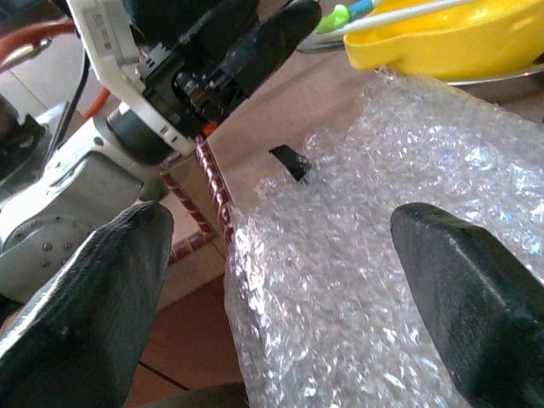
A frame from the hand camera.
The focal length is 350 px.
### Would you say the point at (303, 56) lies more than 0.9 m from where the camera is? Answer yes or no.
No.

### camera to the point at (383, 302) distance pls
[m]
Around 0.12 m.

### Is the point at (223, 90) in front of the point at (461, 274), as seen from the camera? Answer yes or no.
No.

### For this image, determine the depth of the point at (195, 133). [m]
Around 0.23 m.

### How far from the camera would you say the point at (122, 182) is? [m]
Around 0.23 m.

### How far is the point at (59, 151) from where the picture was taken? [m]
Around 0.23 m.

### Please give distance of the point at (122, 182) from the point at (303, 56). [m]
Around 0.25 m.

